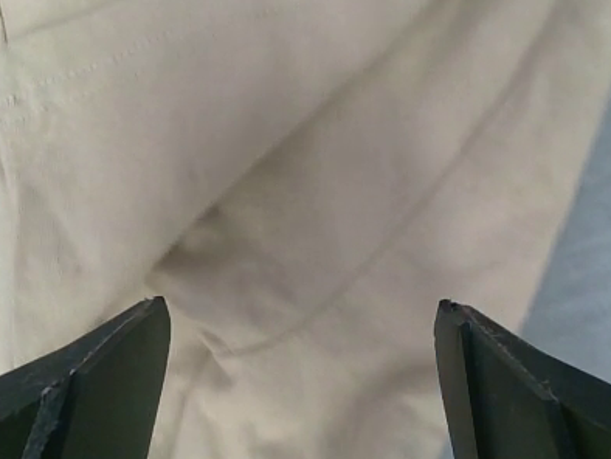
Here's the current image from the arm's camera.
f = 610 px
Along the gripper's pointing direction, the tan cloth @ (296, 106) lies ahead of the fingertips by 0.069 metres.
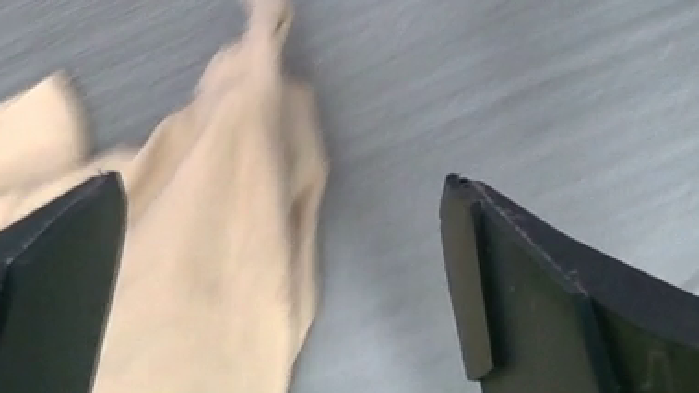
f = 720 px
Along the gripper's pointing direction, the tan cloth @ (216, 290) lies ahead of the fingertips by 0.058 metres.
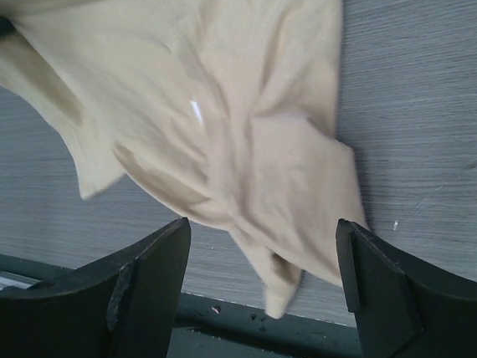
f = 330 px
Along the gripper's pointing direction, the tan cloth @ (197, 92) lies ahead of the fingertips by 0.224 metres.
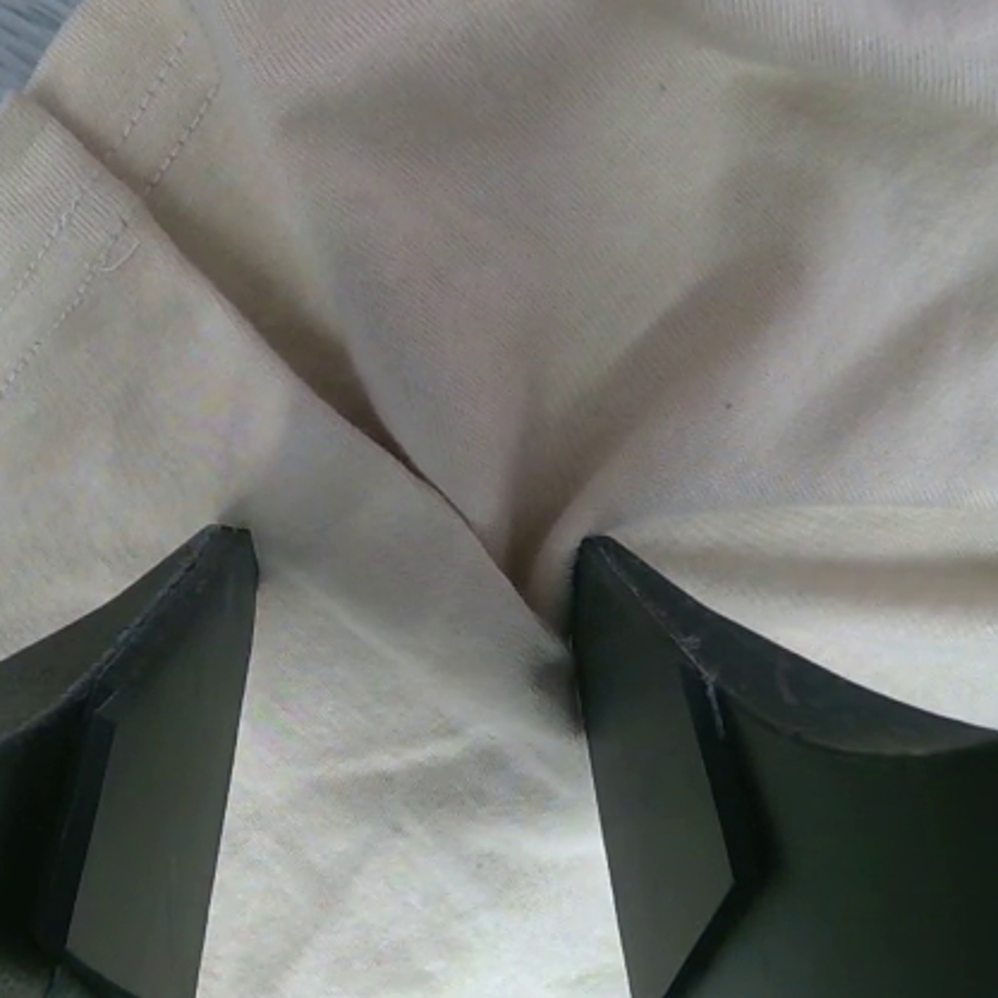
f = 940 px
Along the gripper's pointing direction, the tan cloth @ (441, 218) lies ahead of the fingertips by 0.026 metres.
